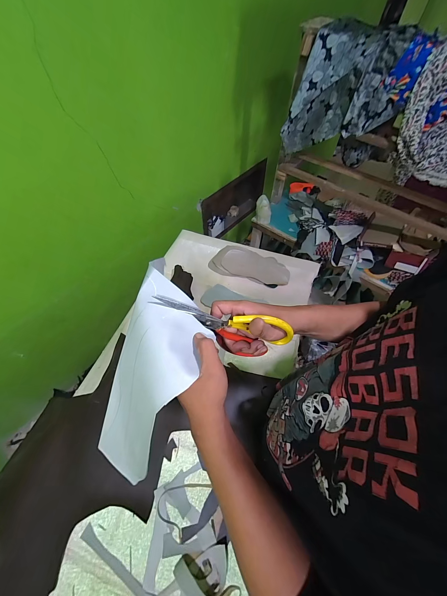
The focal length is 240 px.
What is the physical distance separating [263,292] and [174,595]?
80.2cm

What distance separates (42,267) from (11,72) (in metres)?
0.581

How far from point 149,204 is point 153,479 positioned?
1.050 m

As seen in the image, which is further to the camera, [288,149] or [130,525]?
[288,149]

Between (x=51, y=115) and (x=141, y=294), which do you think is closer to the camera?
(x=141, y=294)

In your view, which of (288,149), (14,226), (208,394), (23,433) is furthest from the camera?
(23,433)

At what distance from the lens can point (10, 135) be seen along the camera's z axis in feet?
2.345

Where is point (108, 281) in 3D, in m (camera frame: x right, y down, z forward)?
(-0.591, -0.084, 1.247)

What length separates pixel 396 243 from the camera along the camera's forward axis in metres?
1.005

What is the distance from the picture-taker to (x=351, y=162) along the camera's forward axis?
1.086 meters

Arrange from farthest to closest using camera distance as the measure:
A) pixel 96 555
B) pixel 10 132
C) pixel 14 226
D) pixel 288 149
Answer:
pixel 288 149
pixel 14 226
pixel 10 132
pixel 96 555

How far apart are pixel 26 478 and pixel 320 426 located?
0.736 meters

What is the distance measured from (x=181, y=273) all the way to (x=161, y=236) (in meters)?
0.502

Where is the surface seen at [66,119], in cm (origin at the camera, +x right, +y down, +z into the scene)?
(-46.9, -53.5, 72.9)

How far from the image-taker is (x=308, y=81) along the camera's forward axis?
0.837m

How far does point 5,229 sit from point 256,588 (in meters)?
1.083

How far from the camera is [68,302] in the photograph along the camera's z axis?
112.7 cm

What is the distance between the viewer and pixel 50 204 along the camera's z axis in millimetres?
880

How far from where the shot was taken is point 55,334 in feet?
3.831

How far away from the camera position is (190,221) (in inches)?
55.23

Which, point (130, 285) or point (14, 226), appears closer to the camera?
point (14, 226)

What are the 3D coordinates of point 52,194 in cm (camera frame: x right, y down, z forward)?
(-60.6, -36.7, 86.4)

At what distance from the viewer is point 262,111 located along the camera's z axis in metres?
1.227
